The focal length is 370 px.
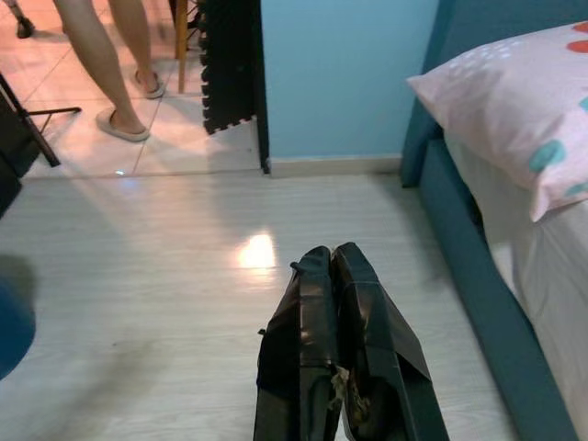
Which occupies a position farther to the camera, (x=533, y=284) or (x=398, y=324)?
(x=533, y=284)

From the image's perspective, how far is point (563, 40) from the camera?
22.51 inches

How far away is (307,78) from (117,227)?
0.628m

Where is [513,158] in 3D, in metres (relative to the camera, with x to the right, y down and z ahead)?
(0.281, -0.076, 0.494)

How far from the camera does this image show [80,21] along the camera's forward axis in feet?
3.298

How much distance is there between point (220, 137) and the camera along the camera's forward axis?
128.1cm

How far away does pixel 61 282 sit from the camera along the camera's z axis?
900 mm

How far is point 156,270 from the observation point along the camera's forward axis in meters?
0.917

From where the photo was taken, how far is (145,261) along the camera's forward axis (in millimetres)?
935

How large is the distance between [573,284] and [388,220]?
1.759 feet

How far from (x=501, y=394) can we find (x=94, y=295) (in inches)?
35.03

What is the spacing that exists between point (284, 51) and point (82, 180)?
71.4 centimetres

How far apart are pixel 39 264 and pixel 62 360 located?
26.8cm

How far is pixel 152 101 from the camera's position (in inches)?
56.25

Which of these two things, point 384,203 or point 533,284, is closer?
point 533,284

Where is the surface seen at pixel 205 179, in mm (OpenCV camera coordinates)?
(-274, -111, 1134)

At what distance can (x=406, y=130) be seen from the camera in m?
1.059

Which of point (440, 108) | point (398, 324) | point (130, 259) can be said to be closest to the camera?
point (398, 324)

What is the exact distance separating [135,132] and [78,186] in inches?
10.13

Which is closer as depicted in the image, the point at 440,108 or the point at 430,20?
the point at 440,108

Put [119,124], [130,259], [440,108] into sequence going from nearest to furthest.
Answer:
1. [440,108]
2. [130,259]
3. [119,124]

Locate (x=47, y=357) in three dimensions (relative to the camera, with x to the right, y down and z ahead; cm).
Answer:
(-52.9, 29.8, 80.2)

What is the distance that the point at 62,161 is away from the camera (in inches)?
46.93
